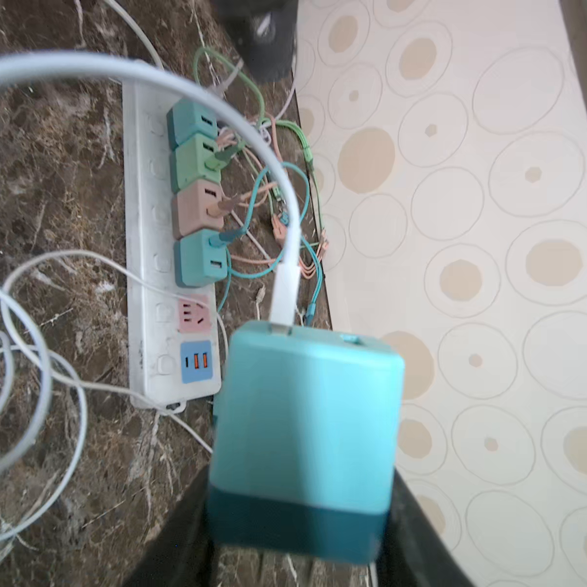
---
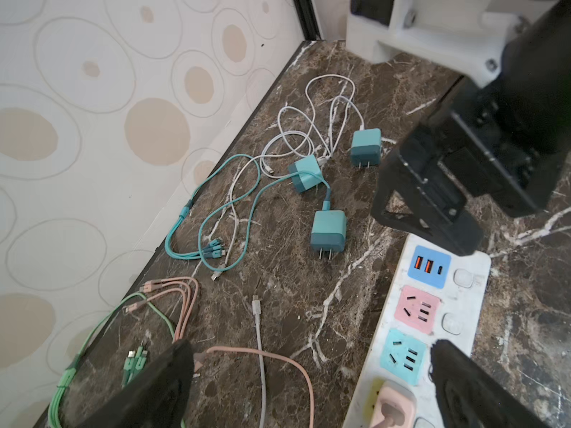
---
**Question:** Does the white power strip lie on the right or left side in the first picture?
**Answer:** left

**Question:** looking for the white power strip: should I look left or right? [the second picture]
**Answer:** right

